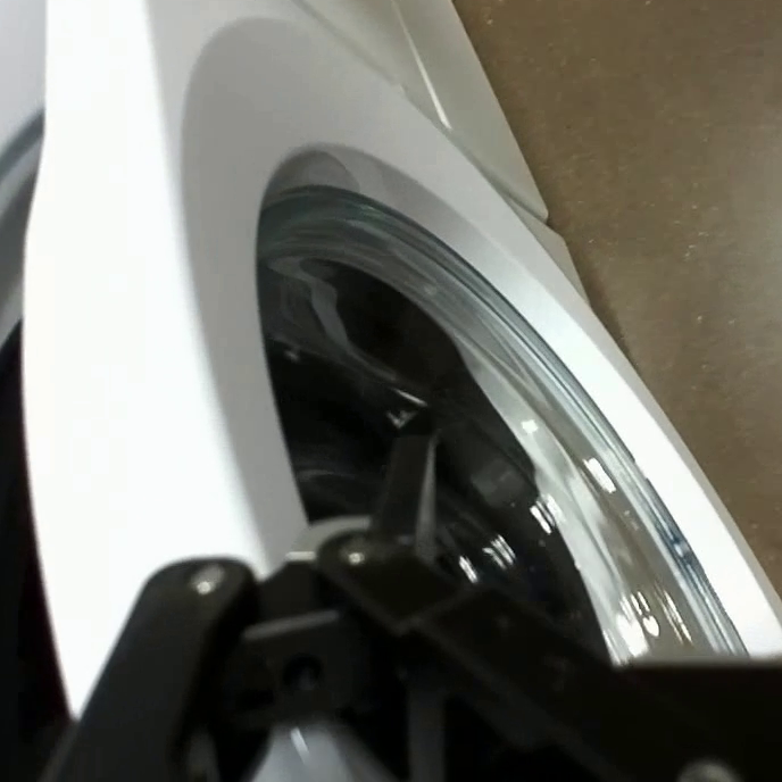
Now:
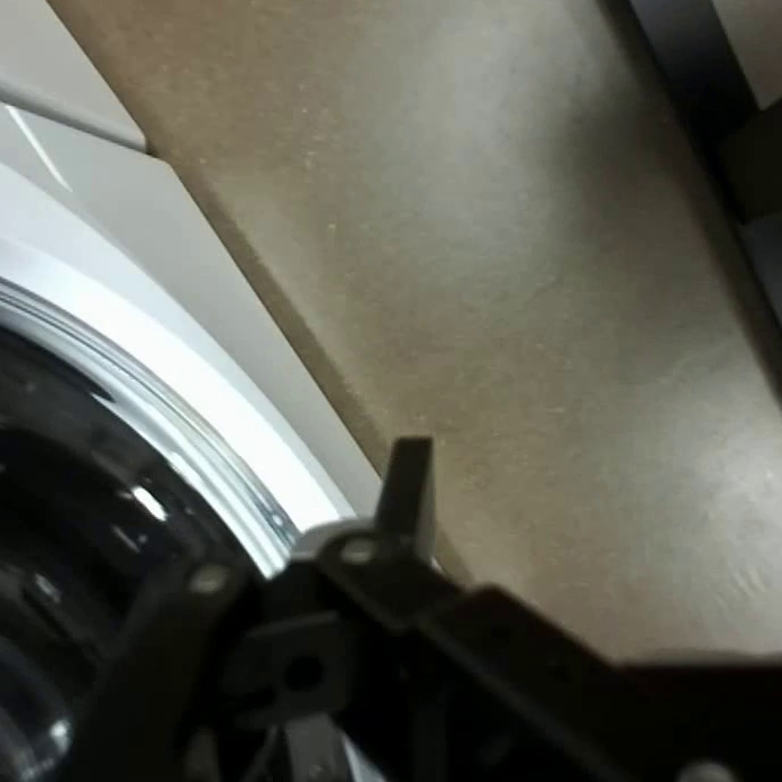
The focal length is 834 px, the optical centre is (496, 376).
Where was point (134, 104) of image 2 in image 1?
[545, 183]
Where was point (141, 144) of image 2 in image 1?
[545, 218]
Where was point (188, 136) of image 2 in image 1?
[583, 217]
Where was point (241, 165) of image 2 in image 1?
[623, 249]
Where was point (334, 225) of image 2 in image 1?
[700, 317]
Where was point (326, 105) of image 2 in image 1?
[716, 204]
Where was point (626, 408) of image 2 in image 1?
out of view
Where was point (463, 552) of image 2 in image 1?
hidden
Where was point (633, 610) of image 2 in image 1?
out of view
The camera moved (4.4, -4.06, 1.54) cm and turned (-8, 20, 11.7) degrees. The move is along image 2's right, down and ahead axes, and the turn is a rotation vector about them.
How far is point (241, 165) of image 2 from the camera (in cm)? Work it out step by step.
In image 1: (623, 249)
Lens distortion: small
Without the rotation = (623, 249) rotated by (8, -20, -11.7) degrees = (287, 130)
Disparity in x = 287 − 241 = 46 px
Pixels from centre = 287 − 496 = -209 px
Depth = (focal length × move right − pixels from centre × move ahead) / disparity = (834 × 4.4 − (-209) × 1.54) / 46 = (3669.6 − (-321.86)) / 46 = 3991.46 / 46 = 86.8 cm
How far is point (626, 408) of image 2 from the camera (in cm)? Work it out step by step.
In image 1: out of view, so can't triangulate
Depth by eye ≈ 89.9 cm
